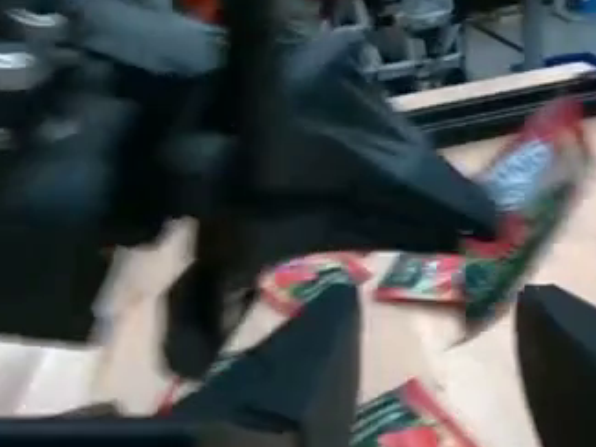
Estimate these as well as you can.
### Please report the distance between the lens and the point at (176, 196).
About 16.8 cm from the camera.

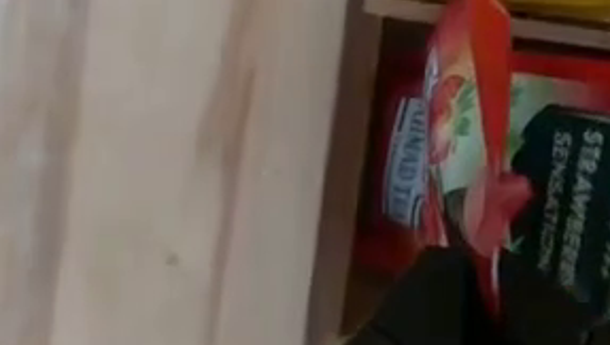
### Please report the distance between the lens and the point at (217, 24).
About 19.7 cm from the camera.

